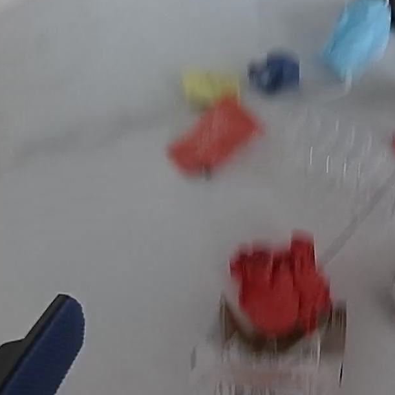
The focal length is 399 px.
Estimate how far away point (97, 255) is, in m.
0.31
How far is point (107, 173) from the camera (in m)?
0.35
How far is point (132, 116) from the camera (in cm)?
38.3
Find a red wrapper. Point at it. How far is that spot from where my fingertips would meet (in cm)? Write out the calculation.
Where the fingertips would meet: at (243, 299), depth ≈ 13.1 cm
Red wrapper: at (281, 299), depth ≈ 24.3 cm
Forward = object depth - fingertip depth = 24.3 - 13.1 = 11.2 cm
Right of the fingertips ≈ 2.4 cm
Down from the fingertips ≈ 3.0 cm
Straight-line distance = √(forward² + right² + down²) = √(11.2² + 2.4² + 3.0²) = 11.8 cm
